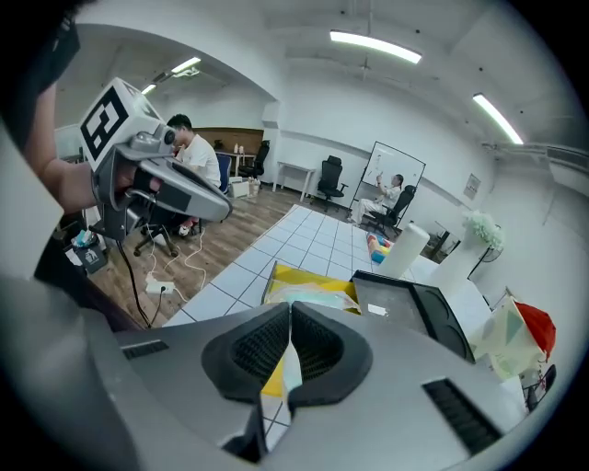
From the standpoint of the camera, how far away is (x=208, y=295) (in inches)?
8.41

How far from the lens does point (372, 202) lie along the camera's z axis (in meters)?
2.403

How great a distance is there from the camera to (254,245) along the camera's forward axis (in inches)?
14.11

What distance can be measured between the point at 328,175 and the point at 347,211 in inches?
38.80

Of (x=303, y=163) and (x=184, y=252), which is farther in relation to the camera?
(x=303, y=163)

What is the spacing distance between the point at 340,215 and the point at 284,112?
2763 millimetres

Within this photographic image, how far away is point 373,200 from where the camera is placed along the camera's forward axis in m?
2.901

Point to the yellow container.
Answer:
[276,274]

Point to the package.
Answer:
(307, 295)

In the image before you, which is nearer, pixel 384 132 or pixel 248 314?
pixel 248 314

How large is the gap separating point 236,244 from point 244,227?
36.2 cm

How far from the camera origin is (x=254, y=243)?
364 millimetres

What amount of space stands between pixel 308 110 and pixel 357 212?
251.6 centimetres

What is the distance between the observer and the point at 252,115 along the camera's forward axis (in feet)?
9.275

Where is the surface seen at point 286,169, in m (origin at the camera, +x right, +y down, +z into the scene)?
(-0.141, -1.621, 3.338)

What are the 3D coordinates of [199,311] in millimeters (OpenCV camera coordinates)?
(-151, 126, 185)

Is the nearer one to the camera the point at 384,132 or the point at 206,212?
the point at 206,212

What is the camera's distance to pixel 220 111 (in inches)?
116.12

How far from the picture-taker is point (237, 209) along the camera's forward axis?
219.1 centimetres
